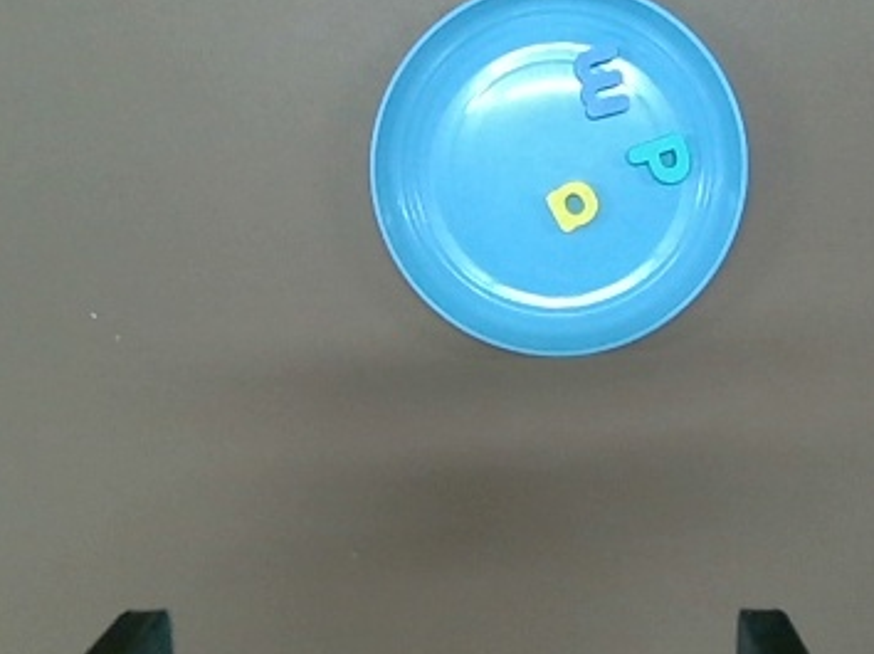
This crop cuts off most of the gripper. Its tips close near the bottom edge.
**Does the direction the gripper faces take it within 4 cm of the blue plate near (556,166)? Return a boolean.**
false

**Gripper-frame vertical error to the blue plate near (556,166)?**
up 8.7 cm

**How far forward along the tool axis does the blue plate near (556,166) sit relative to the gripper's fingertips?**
about 36.4 cm

